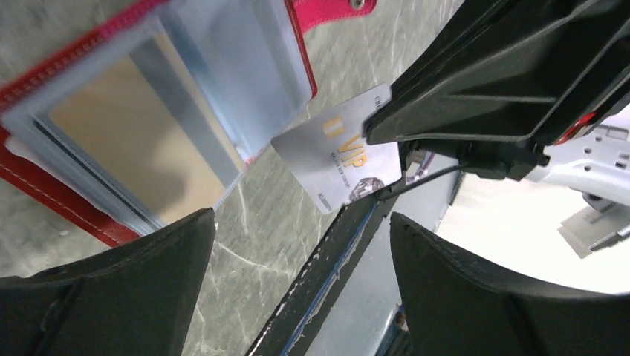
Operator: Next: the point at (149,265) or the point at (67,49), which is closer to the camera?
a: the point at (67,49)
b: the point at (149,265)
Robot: b: the point at (149,265)
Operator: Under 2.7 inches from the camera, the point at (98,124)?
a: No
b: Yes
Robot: a: No
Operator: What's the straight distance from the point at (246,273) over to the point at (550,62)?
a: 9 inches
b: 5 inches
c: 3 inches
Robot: a: 9 inches
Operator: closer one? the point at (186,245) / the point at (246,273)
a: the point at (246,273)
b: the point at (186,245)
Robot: b: the point at (186,245)
